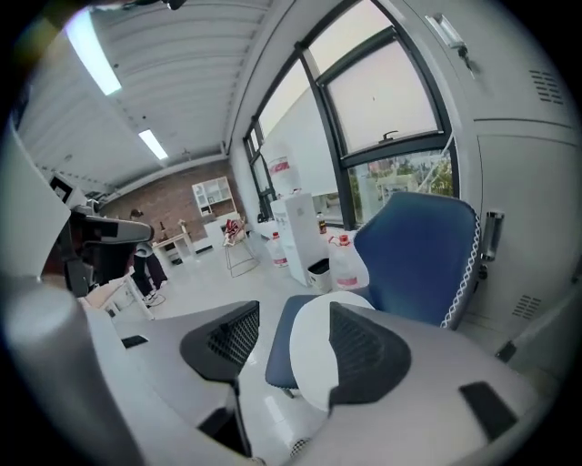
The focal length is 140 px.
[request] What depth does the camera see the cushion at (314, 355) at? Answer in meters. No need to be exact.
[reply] approximately 0.33 m
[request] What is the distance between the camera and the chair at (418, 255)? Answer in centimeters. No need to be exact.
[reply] approximately 24 cm
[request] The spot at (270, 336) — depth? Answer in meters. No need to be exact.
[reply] approximately 0.89 m
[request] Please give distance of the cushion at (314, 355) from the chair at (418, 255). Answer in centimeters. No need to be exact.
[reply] approximately 39 cm
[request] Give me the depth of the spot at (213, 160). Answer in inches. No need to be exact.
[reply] approximately 136 in
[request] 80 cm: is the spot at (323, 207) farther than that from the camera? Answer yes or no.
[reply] yes
